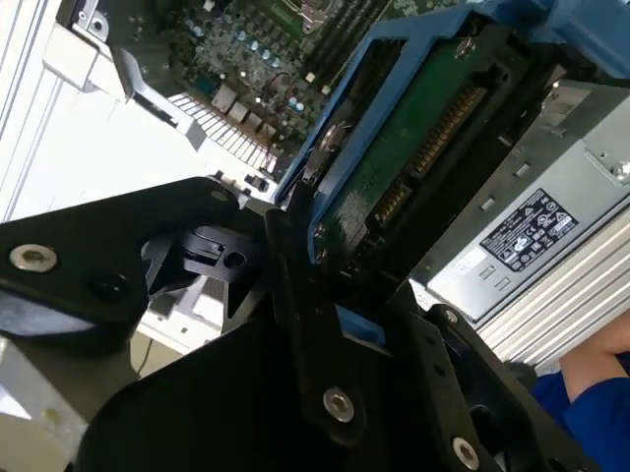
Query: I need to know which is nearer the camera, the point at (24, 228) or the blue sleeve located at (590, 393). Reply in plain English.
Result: the point at (24, 228)
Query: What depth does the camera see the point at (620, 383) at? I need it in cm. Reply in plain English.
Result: Roughly 69.4 centimeters.
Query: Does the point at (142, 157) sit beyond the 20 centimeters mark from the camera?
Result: yes
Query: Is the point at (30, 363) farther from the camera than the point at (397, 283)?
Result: no
